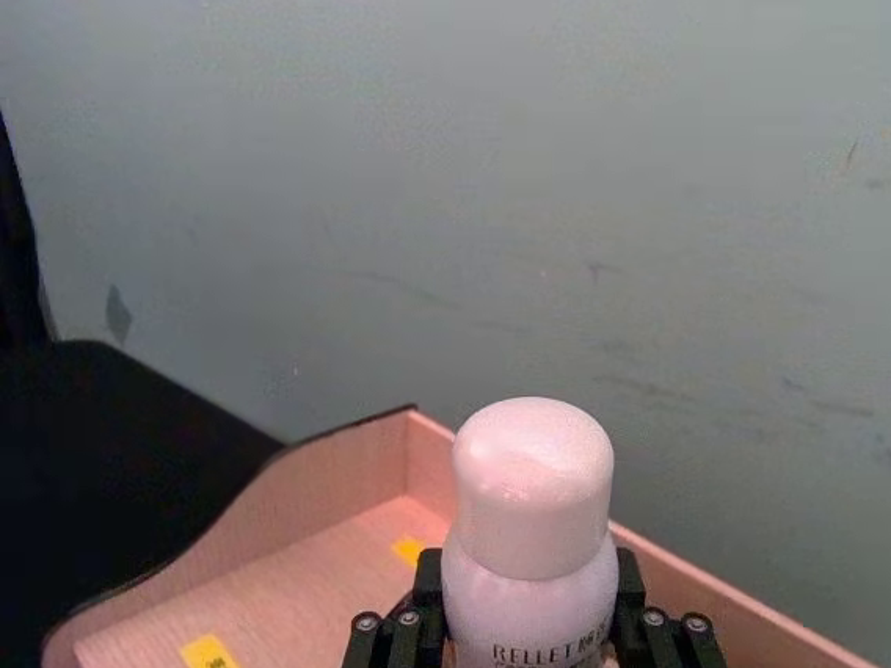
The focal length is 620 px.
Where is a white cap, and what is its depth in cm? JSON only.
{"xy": [530, 455], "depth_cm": 11.8}
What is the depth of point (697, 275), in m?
0.301
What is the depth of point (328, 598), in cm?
28.4
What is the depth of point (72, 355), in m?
0.727
